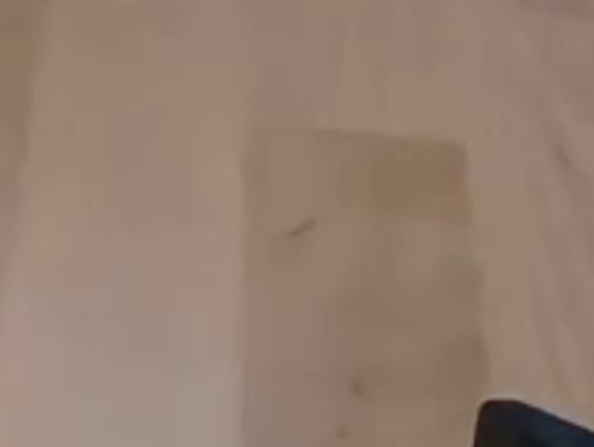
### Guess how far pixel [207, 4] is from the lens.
about 24.0 centimeters

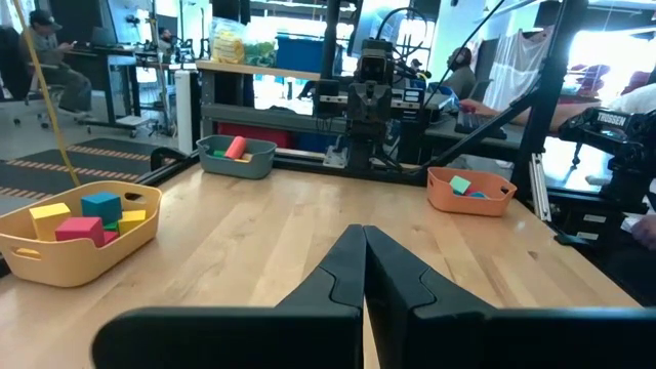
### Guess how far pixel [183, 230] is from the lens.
about 46.5 centimeters

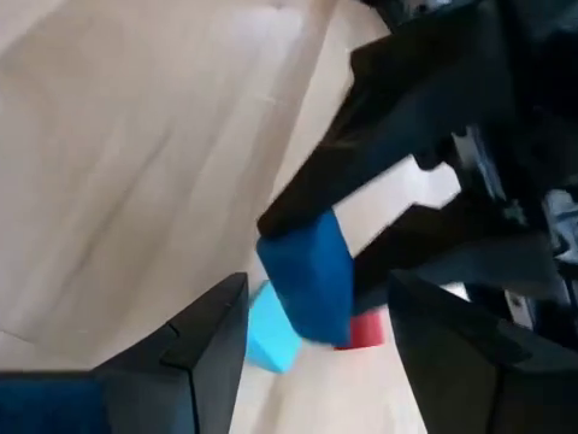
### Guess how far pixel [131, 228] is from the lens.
about 16.8 centimeters

